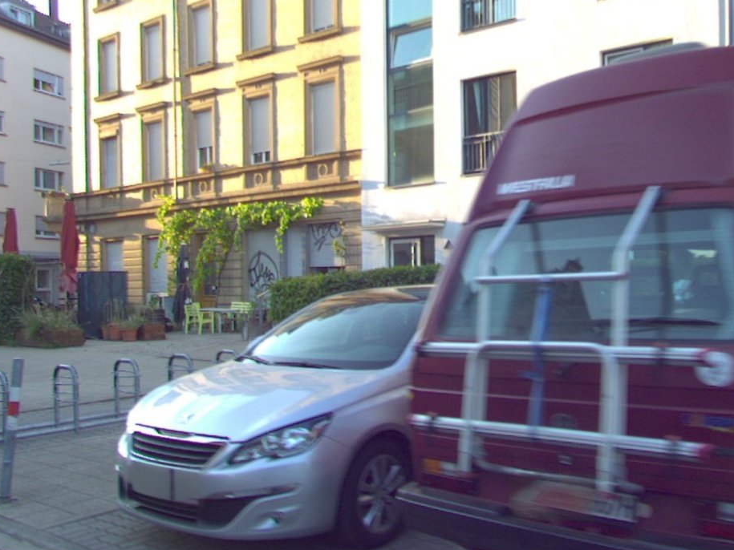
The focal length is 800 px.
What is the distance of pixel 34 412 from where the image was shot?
10.1 metres

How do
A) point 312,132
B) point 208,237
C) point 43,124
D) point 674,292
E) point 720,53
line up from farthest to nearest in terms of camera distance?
point 43,124 → point 208,237 → point 312,132 → point 720,53 → point 674,292

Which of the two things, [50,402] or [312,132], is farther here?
[312,132]

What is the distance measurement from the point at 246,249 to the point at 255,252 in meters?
0.35

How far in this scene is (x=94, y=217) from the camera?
32042 millimetres

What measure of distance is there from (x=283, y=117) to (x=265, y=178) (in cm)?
197

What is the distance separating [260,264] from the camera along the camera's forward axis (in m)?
25.9

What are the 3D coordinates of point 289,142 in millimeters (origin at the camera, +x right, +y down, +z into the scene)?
(-2304, -3929, 24698)

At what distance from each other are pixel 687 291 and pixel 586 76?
1.34m

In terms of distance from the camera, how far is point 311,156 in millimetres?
24077

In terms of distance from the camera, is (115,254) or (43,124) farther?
(43,124)

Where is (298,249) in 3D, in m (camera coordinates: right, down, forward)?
(-2.01, -0.74, 24.74)

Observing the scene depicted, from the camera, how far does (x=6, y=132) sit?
4752 cm

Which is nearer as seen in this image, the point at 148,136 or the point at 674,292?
the point at 674,292

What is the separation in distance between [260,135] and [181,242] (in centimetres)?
475

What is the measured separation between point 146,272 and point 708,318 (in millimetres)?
28450

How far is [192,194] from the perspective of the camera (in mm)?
28040

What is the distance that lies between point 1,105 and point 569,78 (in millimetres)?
49142

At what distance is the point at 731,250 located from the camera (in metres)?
2.87

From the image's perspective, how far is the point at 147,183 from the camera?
30.0 meters

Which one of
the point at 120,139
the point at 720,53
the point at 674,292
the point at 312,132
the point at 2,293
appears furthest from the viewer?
the point at 120,139

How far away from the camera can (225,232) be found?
26443mm

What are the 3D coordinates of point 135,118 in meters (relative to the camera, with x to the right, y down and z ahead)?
(-8.37, -5.60, 30.29)
